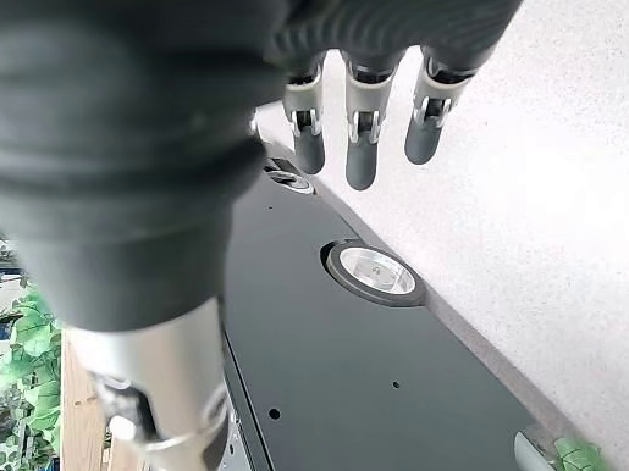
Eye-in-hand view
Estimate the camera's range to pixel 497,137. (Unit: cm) Somewhere near 61.6cm.
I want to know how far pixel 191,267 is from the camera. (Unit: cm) Its depth is about 6.0cm.
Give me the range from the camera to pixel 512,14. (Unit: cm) That's 8.0cm.
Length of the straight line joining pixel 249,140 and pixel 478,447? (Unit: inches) 17.5in
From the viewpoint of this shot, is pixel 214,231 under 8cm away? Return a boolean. true
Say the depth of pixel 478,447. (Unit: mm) The camera is 394mm from pixel 478,447.
